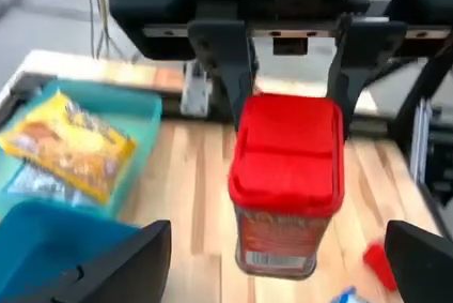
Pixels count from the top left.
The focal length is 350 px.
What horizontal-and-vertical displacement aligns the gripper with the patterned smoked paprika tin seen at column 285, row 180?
right 0.4 cm, up 0.5 cm

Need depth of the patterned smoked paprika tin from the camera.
13.9 cm

